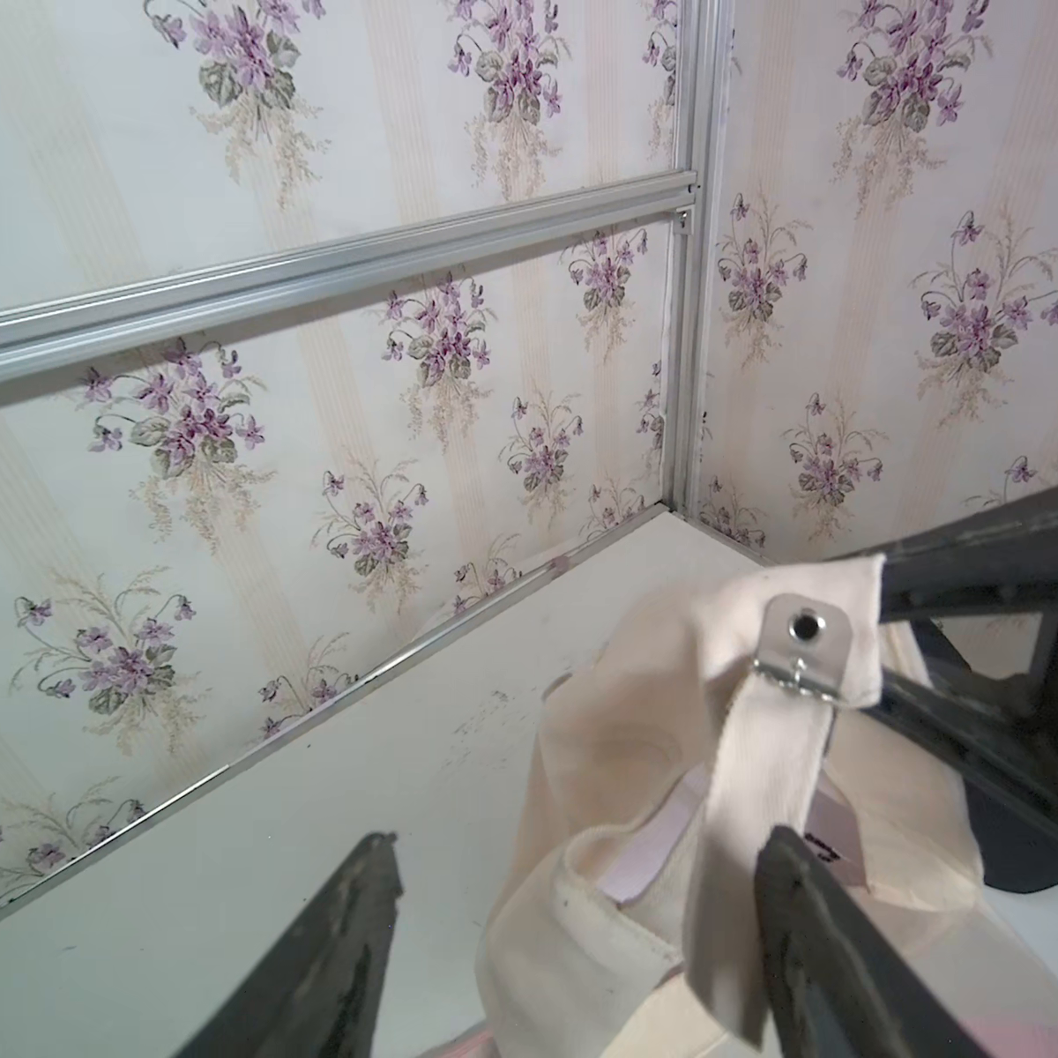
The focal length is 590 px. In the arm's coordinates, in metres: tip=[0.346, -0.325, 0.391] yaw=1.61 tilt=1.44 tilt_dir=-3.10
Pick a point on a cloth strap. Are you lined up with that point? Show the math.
Cloth strap: at (753, 805)
Going straight down, the gripper lands: below the picture
Offset right in the picture ~ 0.030 m
Offset up in the picture ~ 0.011 m
Picture right, in the arm's axes = (cos(yaw), sin(yaw)) = (cos(1.61), sin(1.61)) = (-0.039, 0.999)
Picture up, in the arm's axes = (-sin(yaw), cos(yaw)) = (-0.999, -0.039)
Move = offset right * picture right + offset up * picture up = 0.030 * (-0.039, 0.999) + 0.011 * (-0.999, -0.039) = (-0.012, 0.030) m
New position = tip + move = (0.346, -0.325) + (-0.012, 0.030) = (0.334, -0.295) m
Distance to move = sqrt((-0.012)**2 + 0.030**2) = 0.032 m
Lined up (within 0.02 m)? 0.032 >= 0.02, so no
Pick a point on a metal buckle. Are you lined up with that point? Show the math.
Metal buckle: at (800, 655)
Going straight down, the gripper lands: below the picture
Offset right in the picture ~ 0.044 m
Offset up in the picture ~ 0.034 m
Picture right, in the arm's axes = (cos(yaw), sin(yaw)) = (cos(1.61), sin(1.61)) = (-0.039, 0.999)
Picture up, in the arm's axes = (-sin(yaw), cos(yaw)) = (-0.999, -0.039)
Move = offset right * picture right + offset up * picture up = 0.044 * (-0.039, 0.999) + 0.034 * (-0.999, -0.039) = (-0.036, 0.043) m
New position = tip + move = (0.346, -0.325) + (-0.036, 0.043) = (0.310, -0.282) m
Distance to move = sqrt((-0.036)**2 + 0.043**2) = 0.056 m
Lined up (within 0.02 m)? 0.056 >= 0.02, so no
